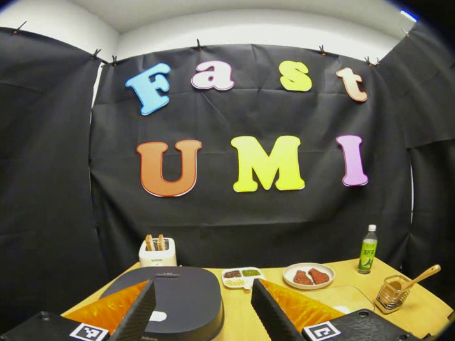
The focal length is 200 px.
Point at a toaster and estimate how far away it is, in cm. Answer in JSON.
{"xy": [157, 252], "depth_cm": 61.2}
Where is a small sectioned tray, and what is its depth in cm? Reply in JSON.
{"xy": [242, 276], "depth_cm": 70.9}
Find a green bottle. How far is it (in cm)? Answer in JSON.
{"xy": [367, 249], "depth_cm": 56.1}
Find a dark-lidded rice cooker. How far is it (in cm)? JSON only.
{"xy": [178, 320], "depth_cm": 22.6}
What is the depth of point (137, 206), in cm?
92.8
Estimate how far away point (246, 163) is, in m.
0.94
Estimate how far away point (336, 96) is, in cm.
83.7
